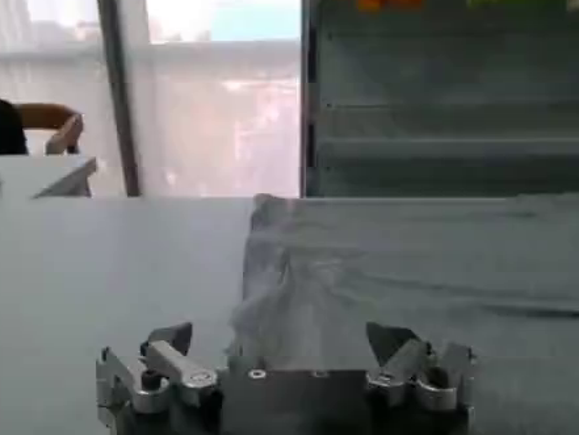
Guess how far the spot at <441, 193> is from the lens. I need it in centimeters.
147.1 cm
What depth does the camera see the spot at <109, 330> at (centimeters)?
28.3 cm
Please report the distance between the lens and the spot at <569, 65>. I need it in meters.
1.337 m
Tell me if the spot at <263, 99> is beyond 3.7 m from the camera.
no
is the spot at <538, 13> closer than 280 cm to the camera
yes
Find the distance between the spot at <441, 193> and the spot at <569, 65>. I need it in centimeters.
50.4 cm
